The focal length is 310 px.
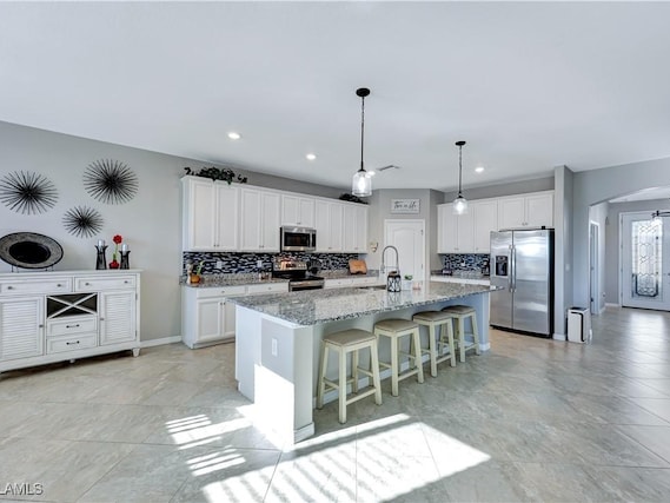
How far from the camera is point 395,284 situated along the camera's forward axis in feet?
10.6

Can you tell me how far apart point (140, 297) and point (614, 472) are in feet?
15.9

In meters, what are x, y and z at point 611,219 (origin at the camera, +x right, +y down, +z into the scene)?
(6.87, -0.79, 7.74)

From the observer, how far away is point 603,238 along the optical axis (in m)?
7.53

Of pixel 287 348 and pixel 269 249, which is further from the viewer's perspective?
pixel 269 249

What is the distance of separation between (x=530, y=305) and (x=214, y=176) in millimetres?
5236

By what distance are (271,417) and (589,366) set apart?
3.64 metres

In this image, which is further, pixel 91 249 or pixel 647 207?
pixel 647 207

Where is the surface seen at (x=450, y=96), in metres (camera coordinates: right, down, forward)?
(0.99, -1.33, 2.68)

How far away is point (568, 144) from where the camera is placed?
3835mm

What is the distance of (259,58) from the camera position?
221cm

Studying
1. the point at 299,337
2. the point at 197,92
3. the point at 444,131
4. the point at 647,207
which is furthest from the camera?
the point at 647,207

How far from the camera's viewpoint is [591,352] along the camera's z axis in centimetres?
414

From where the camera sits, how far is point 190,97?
277cm

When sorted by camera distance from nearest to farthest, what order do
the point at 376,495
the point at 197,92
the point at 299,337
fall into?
the point at 376,495 < the point at 299,337 < the point at 197,92

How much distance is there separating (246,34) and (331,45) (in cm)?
54

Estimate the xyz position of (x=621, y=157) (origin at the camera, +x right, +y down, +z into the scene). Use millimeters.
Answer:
(3957, -1302, 4311)

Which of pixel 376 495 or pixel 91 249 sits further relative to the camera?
pixel 91 249

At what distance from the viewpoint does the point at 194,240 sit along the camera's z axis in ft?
14.3

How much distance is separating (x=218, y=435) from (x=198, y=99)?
108 inches

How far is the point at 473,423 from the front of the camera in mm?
2404

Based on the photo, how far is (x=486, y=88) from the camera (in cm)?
257

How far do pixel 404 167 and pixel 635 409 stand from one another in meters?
3.79
